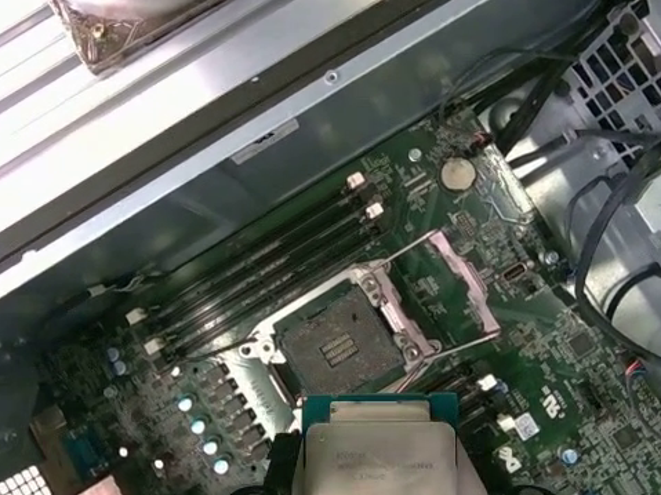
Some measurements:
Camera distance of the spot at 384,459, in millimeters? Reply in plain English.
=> I'd estimate 154mm.
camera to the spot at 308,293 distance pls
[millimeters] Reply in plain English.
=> 322mm.
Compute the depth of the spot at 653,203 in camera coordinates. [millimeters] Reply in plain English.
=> Around 237mm.
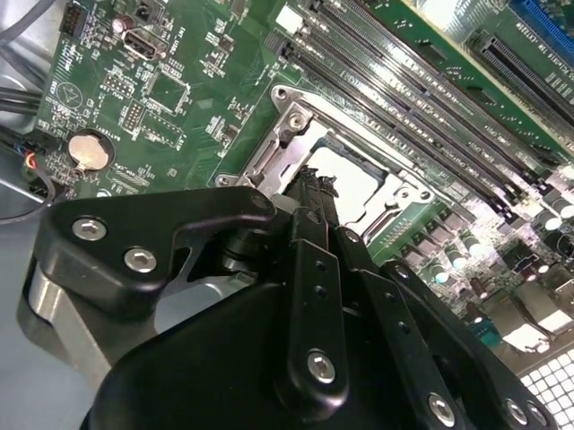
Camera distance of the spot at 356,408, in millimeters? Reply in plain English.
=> I'd estimate 65mm.
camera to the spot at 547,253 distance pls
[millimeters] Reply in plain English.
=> 209mm.
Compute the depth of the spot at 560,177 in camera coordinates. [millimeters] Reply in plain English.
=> Around 173mm.
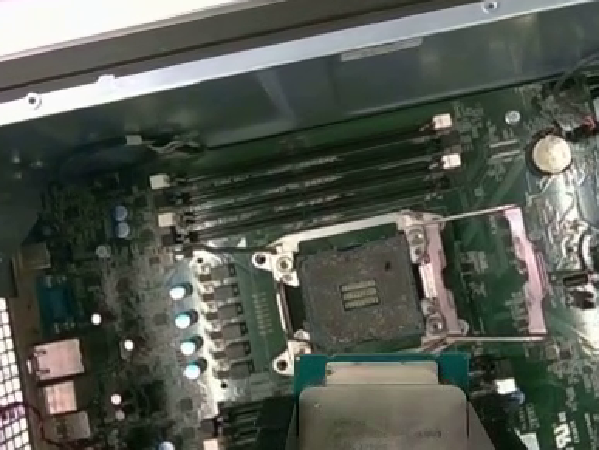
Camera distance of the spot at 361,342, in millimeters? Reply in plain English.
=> I'd estimate 319mm.
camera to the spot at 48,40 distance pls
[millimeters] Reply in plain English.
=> 360mm.
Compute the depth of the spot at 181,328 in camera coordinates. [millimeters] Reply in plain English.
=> Around 330mm.
